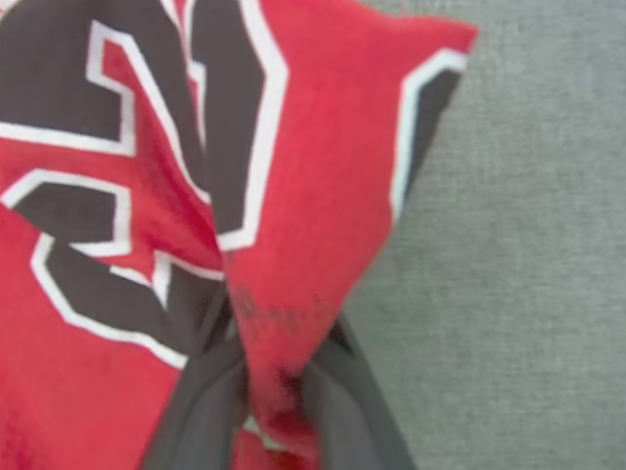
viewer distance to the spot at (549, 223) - 14 cm
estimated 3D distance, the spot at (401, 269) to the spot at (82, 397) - 10 cm
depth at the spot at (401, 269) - 14 cm
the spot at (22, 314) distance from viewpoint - 14 cm
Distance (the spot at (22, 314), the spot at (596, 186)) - 17 cm
